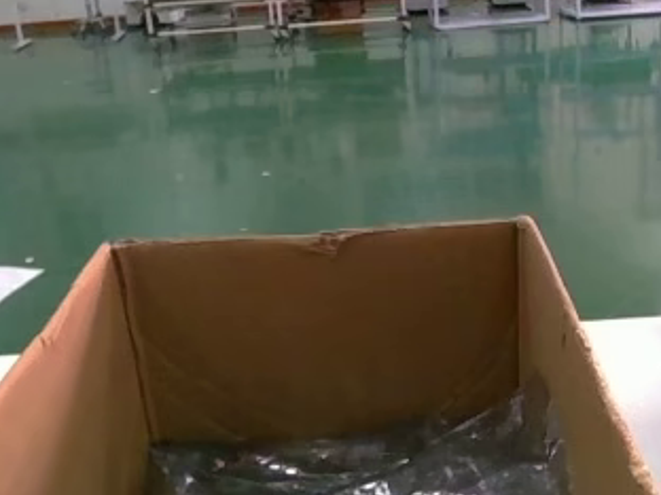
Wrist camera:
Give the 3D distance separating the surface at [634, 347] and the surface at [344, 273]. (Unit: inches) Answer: approximately 10.9 in
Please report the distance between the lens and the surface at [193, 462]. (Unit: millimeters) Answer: approximately 497 mm
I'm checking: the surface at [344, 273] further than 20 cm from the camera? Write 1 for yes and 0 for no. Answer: 1
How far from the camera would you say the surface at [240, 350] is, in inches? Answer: approximately 19.8 in
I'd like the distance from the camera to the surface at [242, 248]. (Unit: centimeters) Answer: approximately 47.6 cm
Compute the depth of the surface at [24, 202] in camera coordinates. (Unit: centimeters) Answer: approximately 333.9 cm
